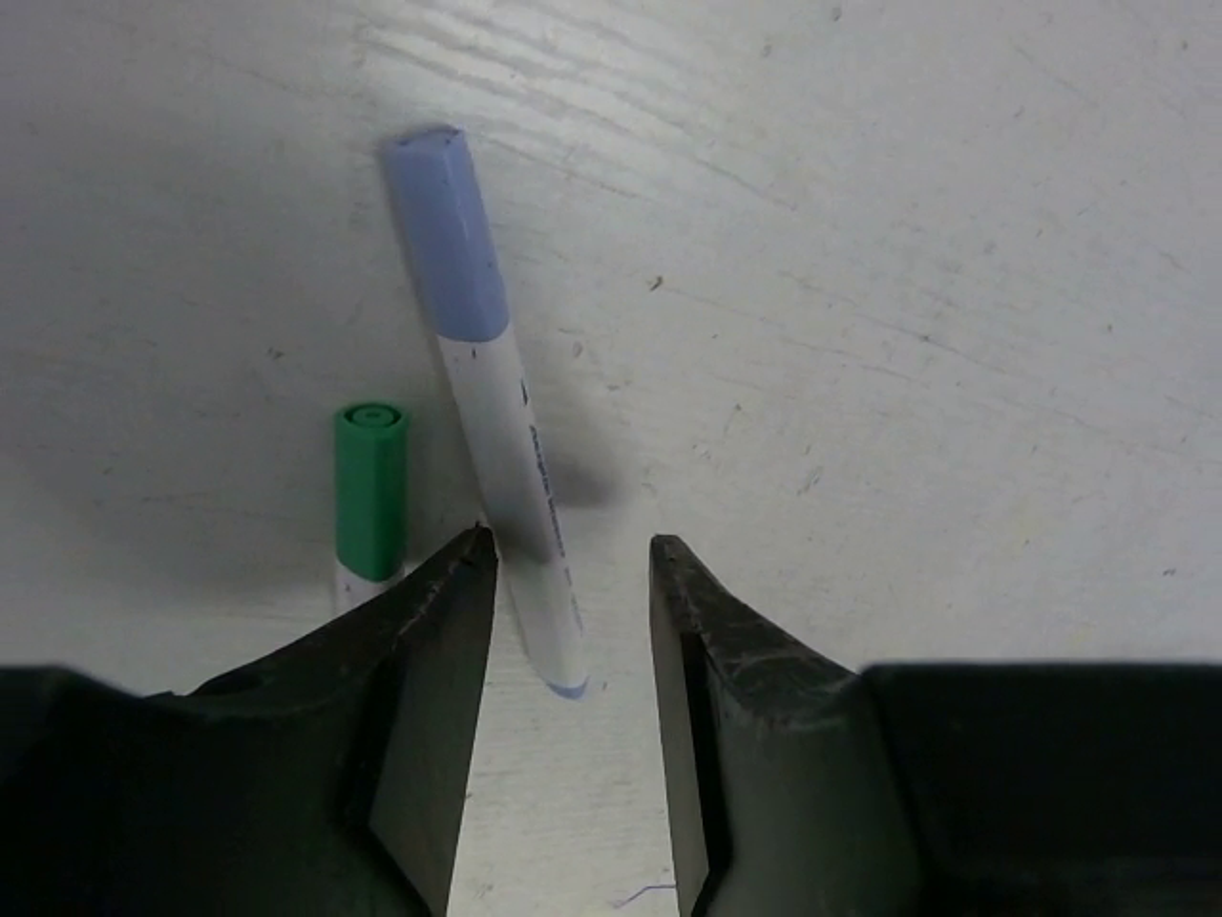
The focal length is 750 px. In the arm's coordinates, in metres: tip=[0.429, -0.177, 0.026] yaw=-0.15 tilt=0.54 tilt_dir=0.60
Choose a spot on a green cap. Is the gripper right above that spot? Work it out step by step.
Green cap: pixel (371, 430)
Going straight down, the gripper lands at: (557, 531)
Gap right in the picture: about -0.034 m
Gap up in the picture: about 0.033 m
Picture right, in the arm's axes = (cos(yaw), sin(yaw)) = (cos(-0.15), sin(-0.15)) = (0.989, -0.149)
Picture up, in the arm's axes = (-sin(yaw), cos(yaw)) = (0.149, 0.989)
Move = gap right * picture right + gap up * picture up = -0.034 * (0.989, -0.149) + 0.033 * (0.149, 0.989) = (-0.029, 0.038) m
New position = tip + move = (0.429, -0.177) + (-0.029, 0.038) = (0.400, -0.139) m
Length of the move = sqrt((-0.029)^2 + 0.038^2) = 0.048 m
Lined up (within 0.02 m)? 0.048 >= 0.02, so no
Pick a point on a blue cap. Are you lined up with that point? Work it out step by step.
Blue cap: pixel (430, 170)
Going straight down, the gripper lands at: (557, 531)
Gap right in the picture: about -0.020 m
Gap up in the picture: about 0.073 m
Picture right, in the arm's axes = (cos(yaw), sin(yaw)) = (cos(-0.15), sin(-0.15)) = (0.989, -0.149)
Picture up, in the arm's axes = (-sin(yaw), cos(yaw)) = (0.149, 0.989)
Move = gap right * picture right + gap up * picture up = -0.020 * (0.989, -0.149) + 0.073 * (0.149, 0.989) = (-0.009, 0.075) m
New position = tip + move = (0.429, -0.177) + (-0.009, 0.075) = (0.420, -0.102) m
Length of the move = sqrt((-0.009)^2 + 0.075^2) = 0.076 m
Lined up (within 0.02 m)? 0.076 >= 0.02, so no
